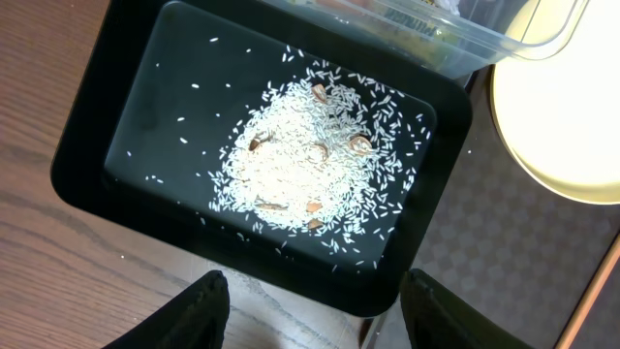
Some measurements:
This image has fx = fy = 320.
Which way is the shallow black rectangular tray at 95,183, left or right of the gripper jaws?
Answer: left
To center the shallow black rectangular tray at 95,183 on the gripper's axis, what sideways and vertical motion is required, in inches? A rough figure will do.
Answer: left by 7; down by 2
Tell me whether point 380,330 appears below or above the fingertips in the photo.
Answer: below
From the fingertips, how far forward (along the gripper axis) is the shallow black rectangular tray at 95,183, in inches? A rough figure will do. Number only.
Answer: 6
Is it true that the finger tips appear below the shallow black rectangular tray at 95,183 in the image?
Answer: yes
